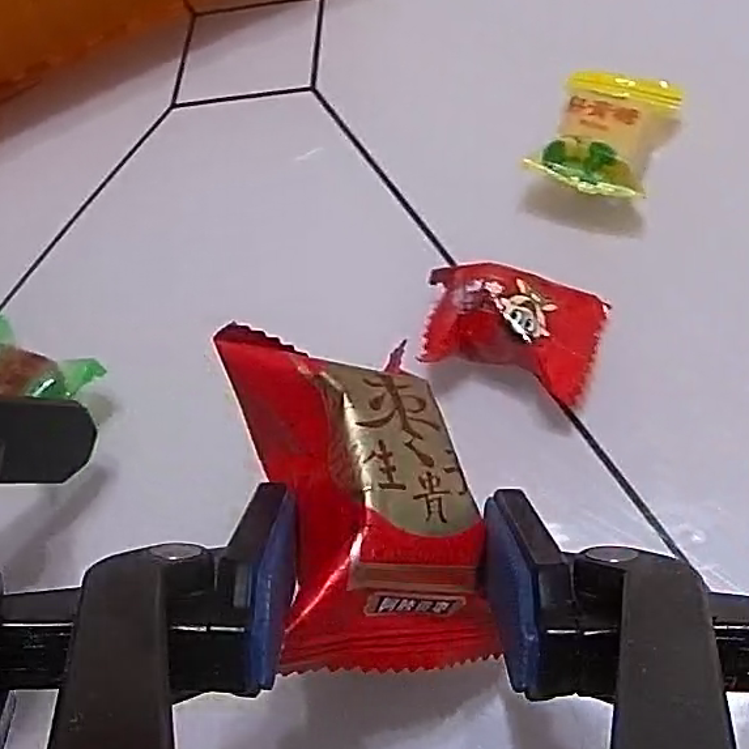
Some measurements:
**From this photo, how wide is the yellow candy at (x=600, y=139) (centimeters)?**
about 2.6 centimeters

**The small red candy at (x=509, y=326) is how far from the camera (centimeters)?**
about 20.9 centimeters

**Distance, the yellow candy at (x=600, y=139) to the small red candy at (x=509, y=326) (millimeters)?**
about 61 millimeters

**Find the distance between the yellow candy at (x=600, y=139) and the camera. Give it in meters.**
about 0.240 meters

